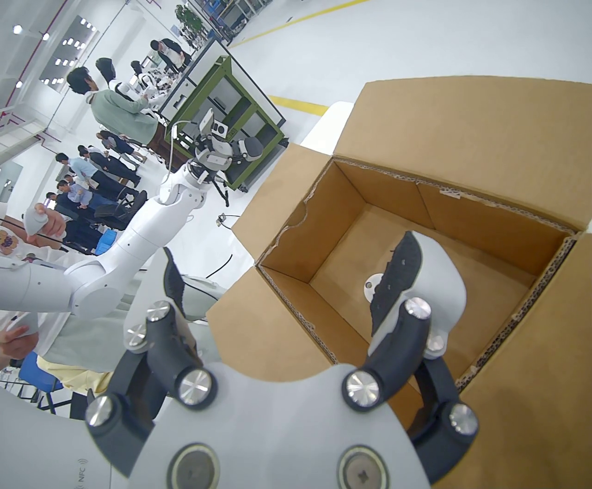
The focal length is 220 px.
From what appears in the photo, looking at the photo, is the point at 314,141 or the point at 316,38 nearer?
the point at 314,141

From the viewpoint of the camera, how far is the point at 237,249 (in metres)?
1.83

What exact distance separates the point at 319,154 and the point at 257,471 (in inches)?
15.64

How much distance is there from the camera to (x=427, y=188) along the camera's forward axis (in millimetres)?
257

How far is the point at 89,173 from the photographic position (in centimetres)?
300.3

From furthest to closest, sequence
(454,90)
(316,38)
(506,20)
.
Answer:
(316,38) → (506,20) → (454,90)

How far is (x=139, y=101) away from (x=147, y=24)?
4443 millimetres

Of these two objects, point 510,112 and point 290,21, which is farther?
point 290,21

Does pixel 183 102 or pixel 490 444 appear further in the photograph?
pixel 183 102

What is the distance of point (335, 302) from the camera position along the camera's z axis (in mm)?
433

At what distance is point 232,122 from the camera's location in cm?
157.5

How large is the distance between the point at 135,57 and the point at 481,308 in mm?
6422

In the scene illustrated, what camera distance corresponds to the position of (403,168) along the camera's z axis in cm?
26.5

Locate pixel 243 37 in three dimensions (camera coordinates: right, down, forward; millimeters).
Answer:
(-849, -3683, 3879)

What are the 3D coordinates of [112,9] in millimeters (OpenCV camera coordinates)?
(-3594, -4606, 3911)

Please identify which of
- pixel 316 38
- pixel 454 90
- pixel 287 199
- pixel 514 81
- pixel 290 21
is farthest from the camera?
pixel 290 21

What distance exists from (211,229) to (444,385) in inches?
90.11

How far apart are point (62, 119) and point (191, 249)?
4455 mm

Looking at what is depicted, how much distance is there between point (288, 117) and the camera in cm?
205.8

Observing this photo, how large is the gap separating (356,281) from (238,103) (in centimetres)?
164.5

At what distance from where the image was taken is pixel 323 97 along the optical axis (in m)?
1.82

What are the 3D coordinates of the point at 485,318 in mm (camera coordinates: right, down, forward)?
(265, 110, 280)

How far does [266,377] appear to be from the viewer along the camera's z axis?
266 millimetres
